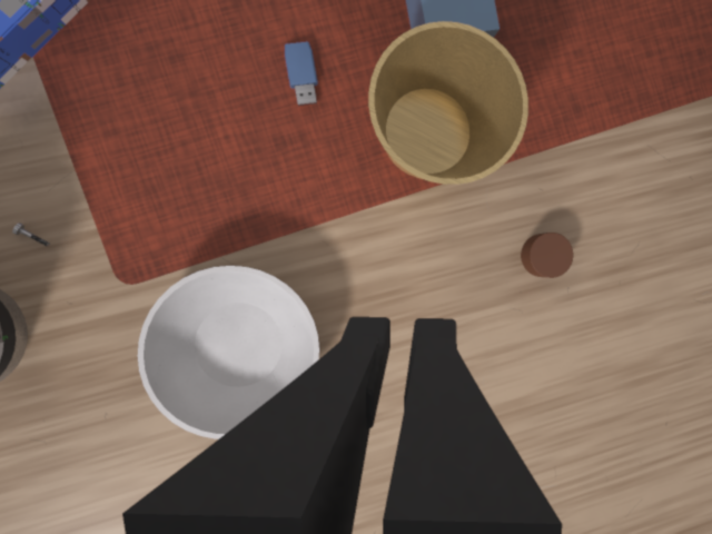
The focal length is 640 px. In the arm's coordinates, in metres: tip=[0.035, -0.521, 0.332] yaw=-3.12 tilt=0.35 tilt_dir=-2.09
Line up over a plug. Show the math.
Plug: at (302, 71)
Spot straight below the gripper: (353, 288)
Gap right in the picture ≈ -0.036 m
Gap up in the picture ≈ 0.136 m
Picture right, in the arm's axes = (cos(yaw), sin(yaw)) = (cos(-3.12), sin(-3.12)) = (-1.000, -0.022)
Picture up, in the arm's axes = (-sin(yaw), cos(yaw)) = (0.022, -1.000)
Move = gap right × picture right + gap up × picture up = -0.036 × (-1.000, -0.022) + 0.136 × (0.022, -1.000) = (0.039, -0.135) m
Goal = tip + move = (0.035, -0.521) + (0.039, -0.135) = (0.074, -0.656) m
Distance to move = √(0.039² + (-0.135)²) = 0.141 m
Lined up before moving (within 0.02 m)? 0.141 ≥ 0.02, so no
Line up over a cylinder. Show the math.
Cylinder: at (546, 255)
Spot straight below the gripper: (353, 288)
Gap right in the picture ≈ 0.125 m
Gap up in the picture ≈ 0.024 m
Picture right, in the arm's axes = (cos(yaw), sin(yaw)) = (cos(-3.12), sin(-3.12)) = (-1.000, -0.022)
Picture up, in the arm's axes = (-sin(yaw), cos(yaw)) = (0.022, -1.000)
Move = gap right × picture right + gap up × picture up = 0.125 × (-1.000, -0.022) + 0.024 × (0.022, -1.000) = (-0.124, -0.027) m
Goal = tip + move = (0.035, -0.521) + (-0.124, -0.027) = (-0.089, -0.548) m
Distance to move = √((-0.124)² + (-0.027)²) = 0.127 m
Lined up before moving (within 0.02 m)? 0.127 ≥ 0.02, so no
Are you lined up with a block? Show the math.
Block: at (455, 12)
Spot straight below the gripper: (353, 288)
Gap right in the picture ≈ 0.055 m
Gap up in the picture ≈ 0.168 m
Picture right, in the arm's axes = (cos(yaw), sin(yaw)) = (cos(-3.12), sin(-3.12)) = (-1.000, -0.022)
Picture up, in the arm's axes = (-sin(yaw), cos(yaw)) = (0.022, -1.000)
Move = gap right × picture right + gap up × picture up = 0.055 × (-1.000, -0.022) + 0.168 × (0.022, -1.000) = (-0.051, -0.169) m
Goal = tip + move = (0.035, -0.521) + (-0.051, -0.169) = (-0.016, -0.690) m
Distance to move = √((-0.051)² + (-0.169)²) = 0.177 m
Lined up (within 0.02 m)? 0.177 ≥ 0.02, so no
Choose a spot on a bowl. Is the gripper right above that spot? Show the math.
Bowl: at (224, 347)
Spot straight below the gripper: (353, 288)
Gap right in the picture ≈ -0.080 m
Gap up in the picture ≈ -0.038 m
Picture right, in the arm's axes = (cos(yaw), sin(yaw)) = (cos(-3.12), sin(-3.12)) = (-1.000, -0.022)
Picture up, in the arm's axes = (-sin(yaw), cos(yaw)) = (0.022, -1.000)
Move = gap right × picture right + gap up × picture up = -0.080 × (-1.000, -0.022) + (-0.038) × (0.022, -1.000) = (0.079, 0.040) m
Goal = tip + move = (0.035, -0.521) + (0.079, 0.040) = (0.114, -0.481) m
Distance to move = √(0.079² + 0.040²) = 0.089 m
Lined up (within 0.02 m)? 0.089 ≥ 0.02, so no
